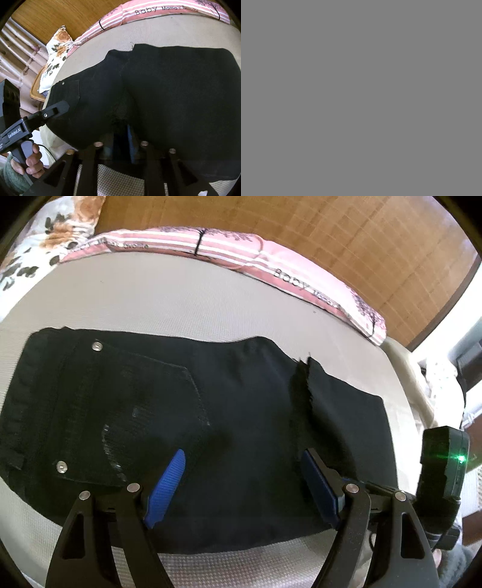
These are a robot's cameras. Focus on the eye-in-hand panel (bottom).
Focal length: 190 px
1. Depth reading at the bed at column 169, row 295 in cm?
25.1
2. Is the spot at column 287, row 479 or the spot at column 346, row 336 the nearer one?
spot at column 287, row 479
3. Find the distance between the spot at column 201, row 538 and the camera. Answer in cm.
12.0
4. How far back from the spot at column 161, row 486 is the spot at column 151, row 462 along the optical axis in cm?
5.7
